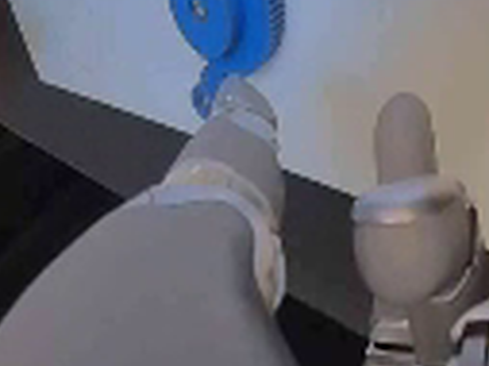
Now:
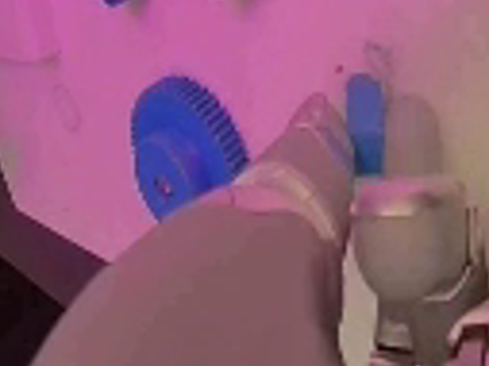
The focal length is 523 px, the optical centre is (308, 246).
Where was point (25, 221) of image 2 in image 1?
[49, 91]
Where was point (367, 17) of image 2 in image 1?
out of view
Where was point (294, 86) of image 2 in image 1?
out of view
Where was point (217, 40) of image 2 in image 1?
out of view
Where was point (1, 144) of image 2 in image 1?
[25, 12]
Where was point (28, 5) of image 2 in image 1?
out of view
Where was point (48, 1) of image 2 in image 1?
out of view
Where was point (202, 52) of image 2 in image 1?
out of view
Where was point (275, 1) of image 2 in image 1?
out of view
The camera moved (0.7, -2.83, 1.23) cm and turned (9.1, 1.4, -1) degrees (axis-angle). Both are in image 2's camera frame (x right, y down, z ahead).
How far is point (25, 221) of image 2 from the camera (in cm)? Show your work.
In image 1: (49, 91)
Lens distortion: too large to triangulate
Depth by eye ≈ 38.8 cm
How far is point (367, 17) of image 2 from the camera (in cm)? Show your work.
In image 1: out of view, so can't triangulate
Depth by eye ≈ 14.2 cm
